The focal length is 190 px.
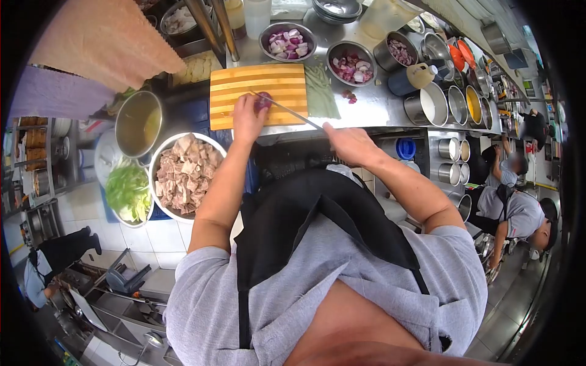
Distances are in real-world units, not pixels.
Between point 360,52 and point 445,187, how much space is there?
0.861 metres

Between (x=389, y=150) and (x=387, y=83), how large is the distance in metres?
0.784

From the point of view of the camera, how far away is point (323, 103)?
55.6cm

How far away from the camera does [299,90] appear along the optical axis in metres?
0.523

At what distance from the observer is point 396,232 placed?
0.784ft

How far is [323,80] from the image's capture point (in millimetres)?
542

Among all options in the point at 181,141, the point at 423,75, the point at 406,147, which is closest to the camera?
the point at 423,75

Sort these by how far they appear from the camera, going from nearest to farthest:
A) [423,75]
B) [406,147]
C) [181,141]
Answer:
[423,75] → [181,141] → [406,147]

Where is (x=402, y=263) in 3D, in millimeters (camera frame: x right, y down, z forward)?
(128, 89, 170)

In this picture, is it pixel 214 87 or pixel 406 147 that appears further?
pixel 406 147

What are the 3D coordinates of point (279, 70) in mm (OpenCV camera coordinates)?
(-29, -358, 506)

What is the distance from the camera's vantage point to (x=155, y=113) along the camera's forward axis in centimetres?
66.7

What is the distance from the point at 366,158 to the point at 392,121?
0.389m

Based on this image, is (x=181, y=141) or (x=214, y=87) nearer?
(x=214, y=87)

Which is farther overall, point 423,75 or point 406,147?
point 406,147

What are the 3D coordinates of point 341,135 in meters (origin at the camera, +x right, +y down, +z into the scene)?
(0.115, -0.111, 0.392)

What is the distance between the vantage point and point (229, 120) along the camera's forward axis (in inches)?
20.61

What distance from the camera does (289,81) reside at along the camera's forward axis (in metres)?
0.515

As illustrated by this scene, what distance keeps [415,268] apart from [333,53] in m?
0.621

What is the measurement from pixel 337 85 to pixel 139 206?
1009mm

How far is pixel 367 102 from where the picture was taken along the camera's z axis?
574 mm

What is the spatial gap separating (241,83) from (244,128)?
18.6cm

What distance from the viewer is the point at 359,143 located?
374 millimetres
